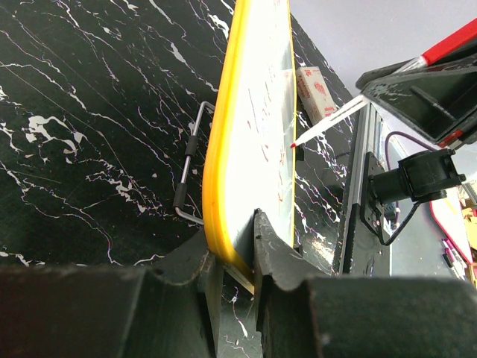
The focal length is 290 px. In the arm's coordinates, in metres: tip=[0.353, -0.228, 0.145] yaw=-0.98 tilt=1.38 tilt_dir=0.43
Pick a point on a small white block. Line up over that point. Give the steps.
Small white block: pixel (313, 89)
Spot straight below the gripper: (133, 259)
Error right in the image ≈ 0.263 m
Error up in the image ≈ 0.331 m
Image right, in the arm's axes = (cos(yaw), sin(yaw)) = (cos(-0.98), sin(-0.98)) = (0.557, -0.830)
Image up, in the arm's axes = (-sin(yaw), cos(yaw)) = (0.830, 0.557)
Move = error right × image right + error up × image up = 0.263 × (0.557, -0.830) + 0.331 × (0.830, 0.557) = (0.421, -0.034) m
Goal = tip + move = (0.353, -0.228) + (0.421, -0.034) = (0.774, -0.262) m
Length of the move = √(0.421² + (-0.034)²) = 0.422 m
Lined up already (within 0.02 m)? 0.422 ≥ 0.02, so no
